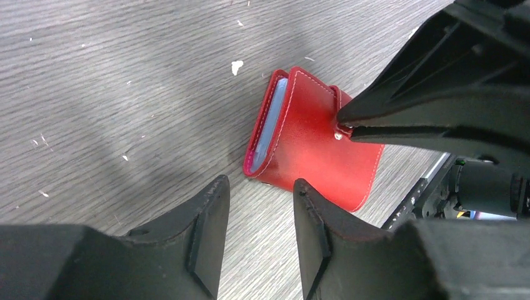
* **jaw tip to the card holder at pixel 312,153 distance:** 42 millimeters
